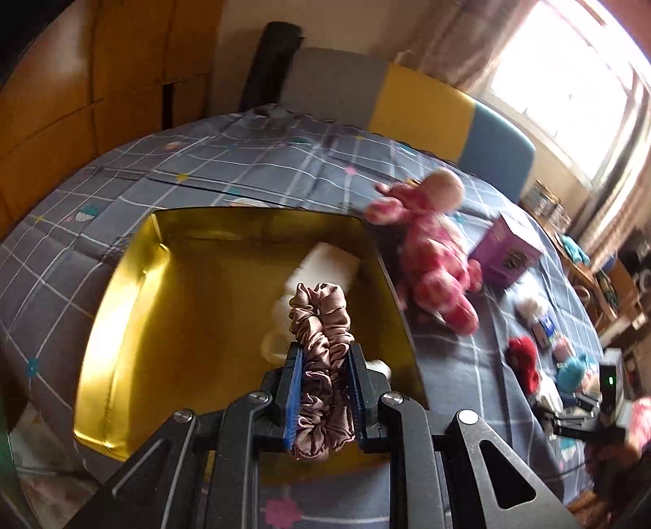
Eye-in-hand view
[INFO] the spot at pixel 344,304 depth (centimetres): 12
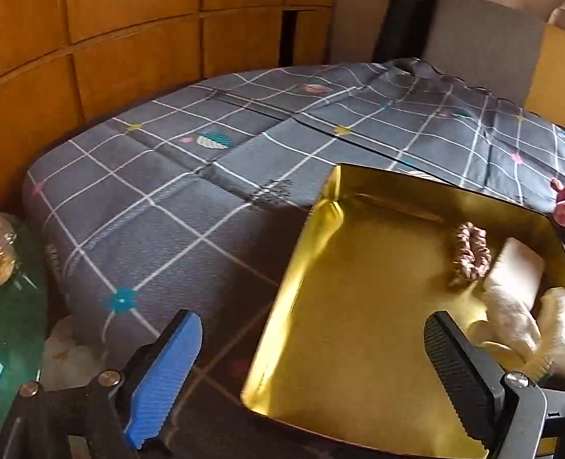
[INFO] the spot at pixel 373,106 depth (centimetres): 59
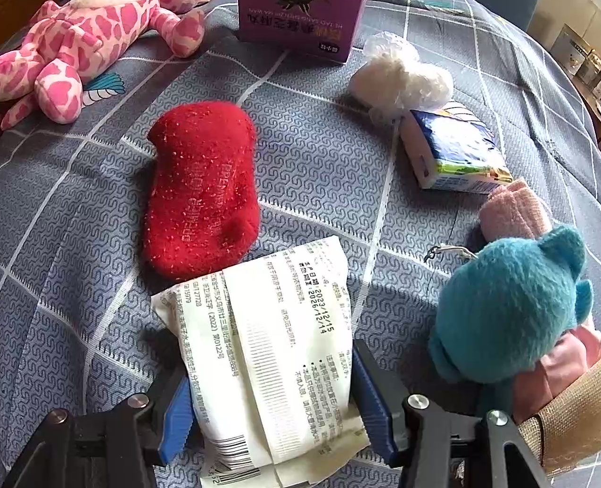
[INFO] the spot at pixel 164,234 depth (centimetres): 11
